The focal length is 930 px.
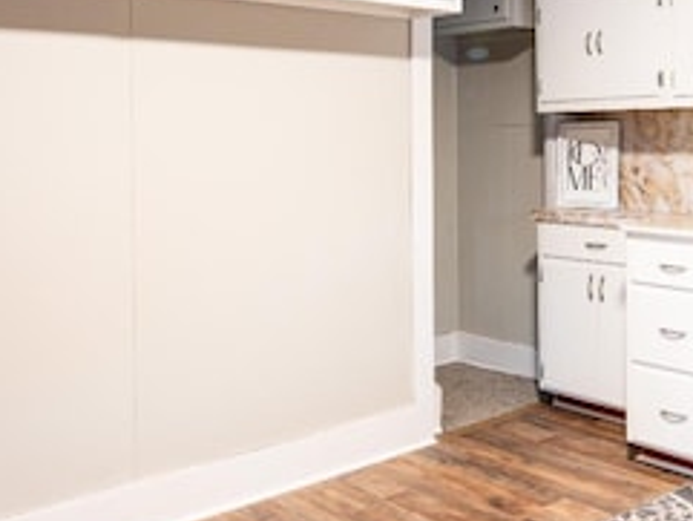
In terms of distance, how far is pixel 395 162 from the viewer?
382 centimetres

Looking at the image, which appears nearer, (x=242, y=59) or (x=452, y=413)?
(x=242, y=59)

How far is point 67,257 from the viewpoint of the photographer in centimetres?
302

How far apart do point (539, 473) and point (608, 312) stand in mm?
883

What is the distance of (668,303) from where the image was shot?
11.3 ft

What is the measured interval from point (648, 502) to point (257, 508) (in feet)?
4.51

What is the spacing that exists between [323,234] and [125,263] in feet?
2.65

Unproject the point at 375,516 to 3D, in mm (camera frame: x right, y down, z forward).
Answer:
(111, 869, 3246)

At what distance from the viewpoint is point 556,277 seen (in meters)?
4.31

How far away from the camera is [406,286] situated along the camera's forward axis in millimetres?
3904

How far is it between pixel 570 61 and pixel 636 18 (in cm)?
42

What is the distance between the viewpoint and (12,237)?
2919 millimetres

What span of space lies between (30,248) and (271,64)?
42.4 inches

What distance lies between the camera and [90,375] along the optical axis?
10.1ft

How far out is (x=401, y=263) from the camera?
387 centimetres

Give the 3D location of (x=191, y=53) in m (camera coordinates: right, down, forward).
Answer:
(-0.52, -0.71, 3.23)

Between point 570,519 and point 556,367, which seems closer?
point 570,519

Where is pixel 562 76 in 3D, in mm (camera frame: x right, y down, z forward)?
(1024, -869, 4262)

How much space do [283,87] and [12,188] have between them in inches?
40.7

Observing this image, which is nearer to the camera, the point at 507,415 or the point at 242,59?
the point at 242,59

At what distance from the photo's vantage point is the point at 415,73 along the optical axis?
3.85 meters
